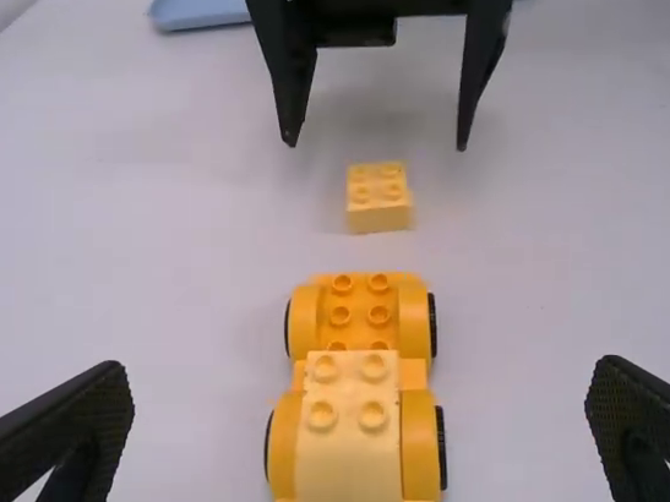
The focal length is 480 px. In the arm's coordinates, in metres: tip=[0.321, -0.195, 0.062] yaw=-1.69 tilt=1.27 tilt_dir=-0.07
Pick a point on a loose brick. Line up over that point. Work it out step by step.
Loose brick: at (377, 198)
Spot straight below the gripper: (398, 488)
Error right in the image ≈ -0.003 m
Error up in the image ≈ 0.140 m
Image right, in the arm's axes = (cos(yaw), sin(yaw)) = (cos(-1.69), sin(-1.69)) = (-0.119, -0.993)
Image up, in the arm's axes = (-sin(yaw), cos(yaw)) = (0.993, -0.119)
Move = error right × image right + error up × image up = -0.003 × (-0.119, -0.993) + 0.140 × (0.993, -0.119) = (0.139, -0.014) m
New position = tip + move = (0.321, -0.195) + (0.139, -0.014) = (0.460, -0.209) m
Distance to move = √(0.139² + (-0.014)²) = 0.140 m
Lined up before the move (within 0.02 m)? 0.140 ≥ 0.02, so no
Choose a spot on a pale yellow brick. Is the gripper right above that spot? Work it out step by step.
Pale yellow brick: at (348, 429)
Spot straight below the gripper: (398, 488)
Error right in the image ≈ -0.014 m
Error up in the image ≈ 0.016 m
Image right, in the arm's axes = (cos(yaw), sin(yaw)) = (cos(-1.69), sin(-1.69)) = (-0.119, -0.993)
Image up, in the arm's axes = (-sin(yaw), cos(yaw)) = (0.993, -0.119)
Move = error right × image right + error up × image up = -0.014 × (-0.119, -0.993) + 0.016 × (0.993, -0.119) = (0.018, 0.012) m
New position = tip + move = (0.321, -0.195) + (0.018, 0.012) = (0.339, -0.183) m
Distance to move = √(0.018² + 0.012²) = 0.022 m
Lined up (within 0.02 m)? 0.022 ≥ 0.02, so no
